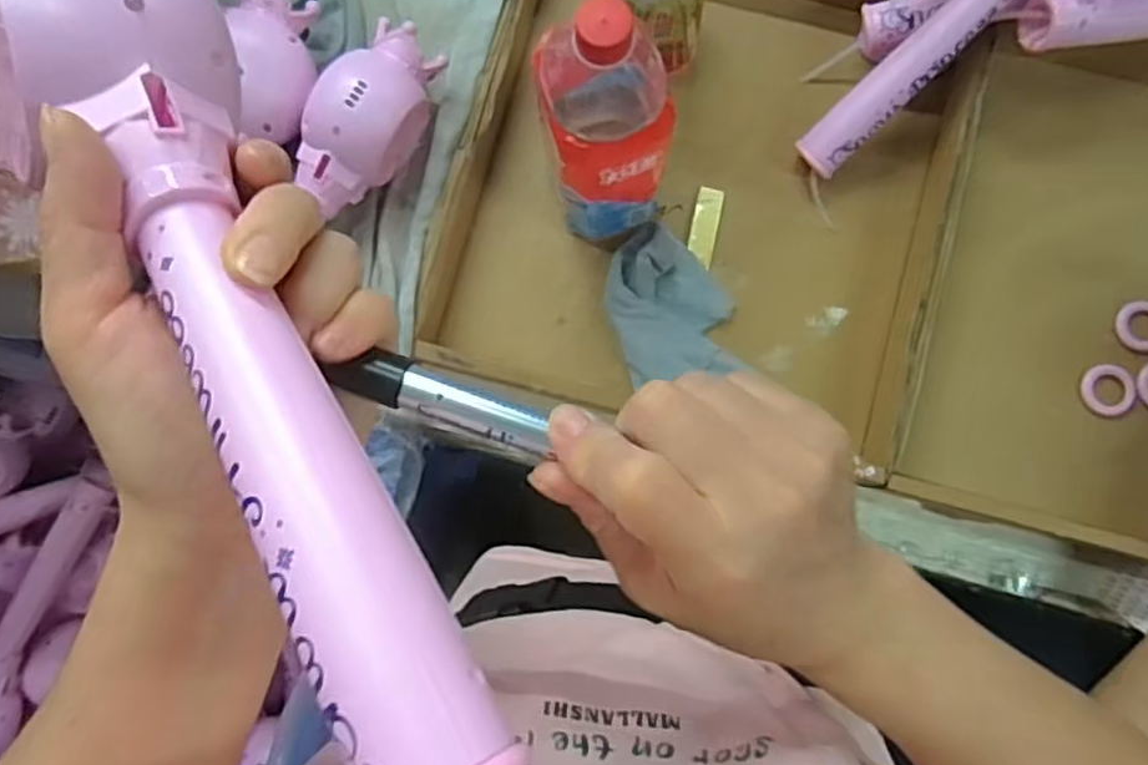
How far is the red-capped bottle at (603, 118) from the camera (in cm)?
51.1
